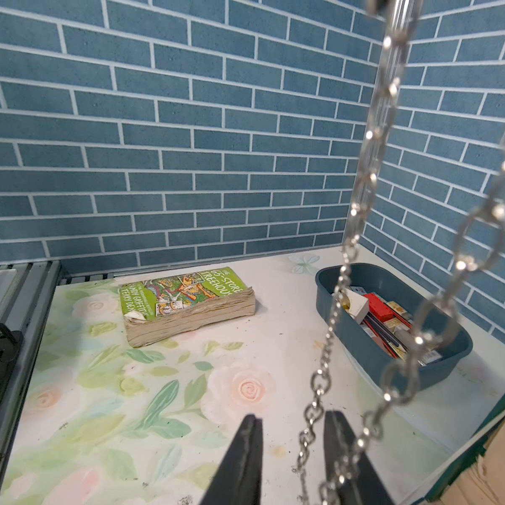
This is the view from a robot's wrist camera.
Taken left-right from the claw, the green book near (x=168, y=306) is located 18.6 cm to the left.
The along-axis distance from the fingertips to the green book near (x=168, y=306) works out to 30.3 cm.
